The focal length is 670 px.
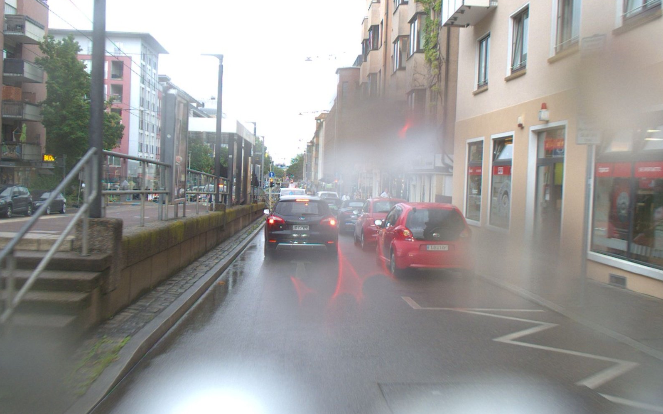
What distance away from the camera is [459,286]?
12192 mm

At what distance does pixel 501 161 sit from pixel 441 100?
27.8 ft

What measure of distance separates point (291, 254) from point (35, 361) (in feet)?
33.6

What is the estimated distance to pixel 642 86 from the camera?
1131cm

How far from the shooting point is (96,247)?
678 centimetres

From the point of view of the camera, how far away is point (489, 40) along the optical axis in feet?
67.9

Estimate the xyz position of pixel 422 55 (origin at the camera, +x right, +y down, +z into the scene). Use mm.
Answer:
(4003, -6346, 29487)

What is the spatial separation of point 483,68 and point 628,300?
1254 centimetres

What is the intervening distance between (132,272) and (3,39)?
44939mm

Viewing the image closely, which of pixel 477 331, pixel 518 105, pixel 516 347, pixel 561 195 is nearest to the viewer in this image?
pixel 516 347

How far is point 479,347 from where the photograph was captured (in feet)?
23.9

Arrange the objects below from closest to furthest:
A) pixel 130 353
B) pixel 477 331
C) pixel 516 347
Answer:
pixel 130 353
pixel 516 347
pixel 477 331

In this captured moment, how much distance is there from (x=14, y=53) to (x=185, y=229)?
45.0 metres

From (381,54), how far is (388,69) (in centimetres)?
445

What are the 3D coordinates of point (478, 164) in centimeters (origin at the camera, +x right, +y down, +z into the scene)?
(462, -127, 2116)

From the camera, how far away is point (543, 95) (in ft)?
51.7

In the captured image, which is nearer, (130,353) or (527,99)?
(130,353)

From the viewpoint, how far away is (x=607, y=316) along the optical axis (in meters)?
9.03

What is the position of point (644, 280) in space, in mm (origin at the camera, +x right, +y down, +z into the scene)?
(5101, 1144, 11114)

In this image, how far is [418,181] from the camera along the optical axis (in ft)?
100

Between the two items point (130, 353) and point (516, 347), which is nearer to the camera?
point (130, 353)

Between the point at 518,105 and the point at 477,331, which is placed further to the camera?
the point at 518,105

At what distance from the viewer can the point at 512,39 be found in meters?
18.3
